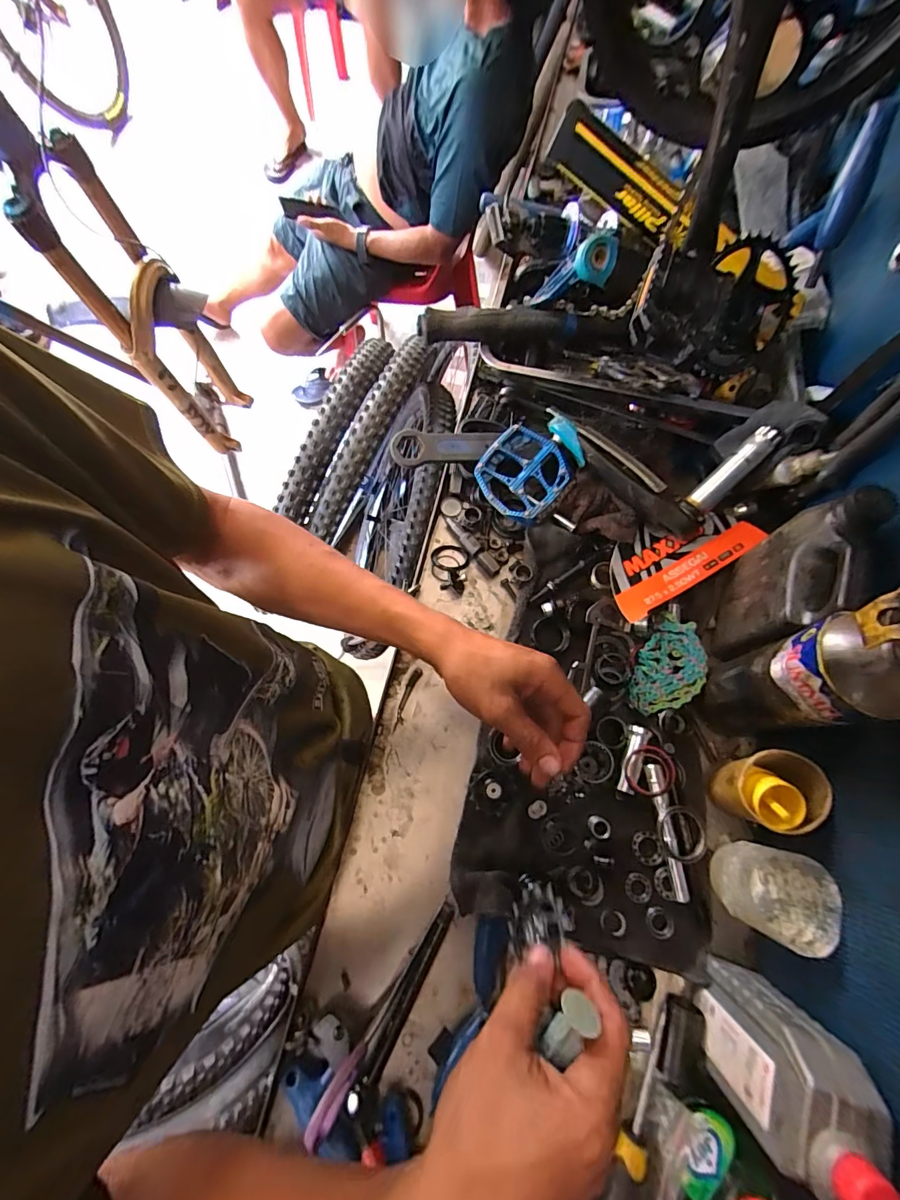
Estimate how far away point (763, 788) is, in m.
0.401
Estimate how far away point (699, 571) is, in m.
0.537
